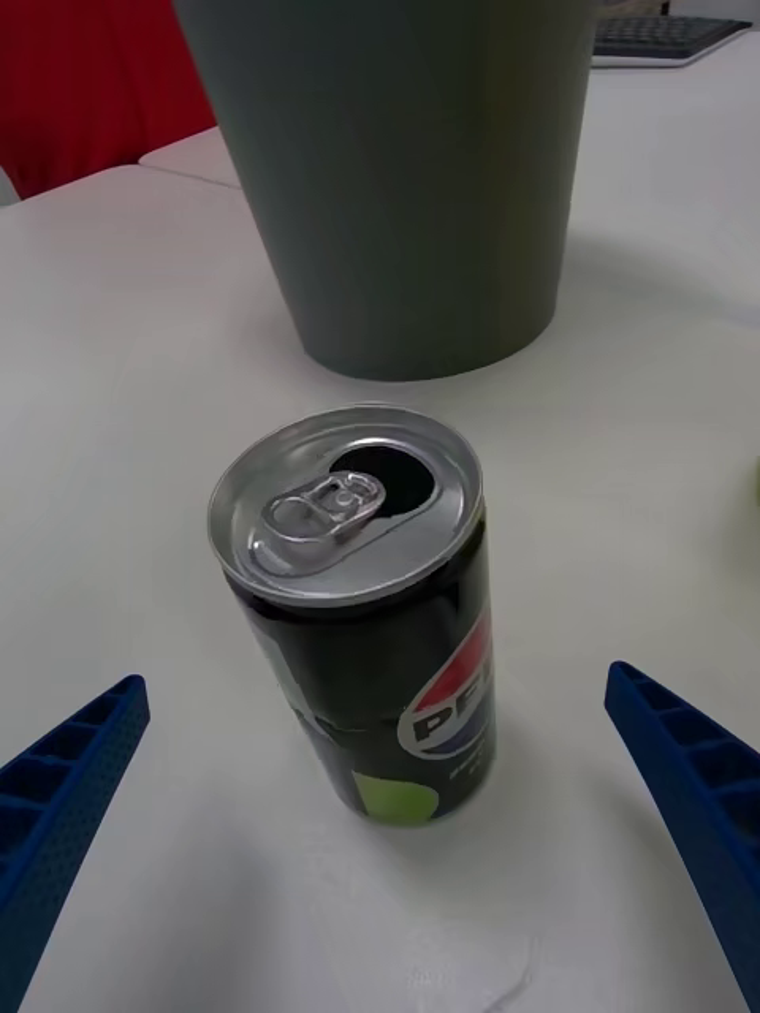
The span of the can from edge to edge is 4.8 centimeters.
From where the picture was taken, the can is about 10.2 centimeters away.
